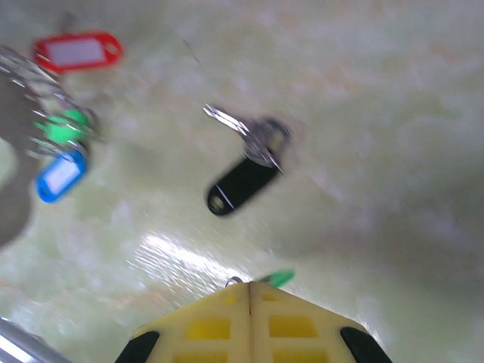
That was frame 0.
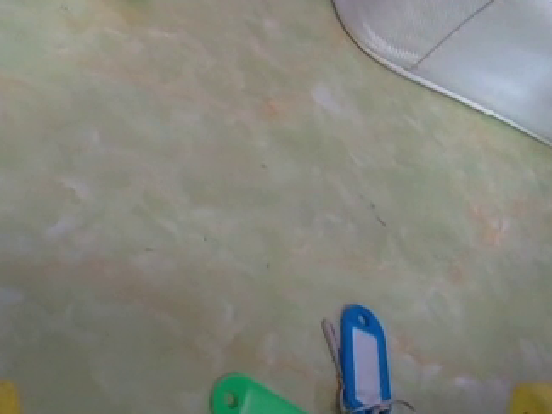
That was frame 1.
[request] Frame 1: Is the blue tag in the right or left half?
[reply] right
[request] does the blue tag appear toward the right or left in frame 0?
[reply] left
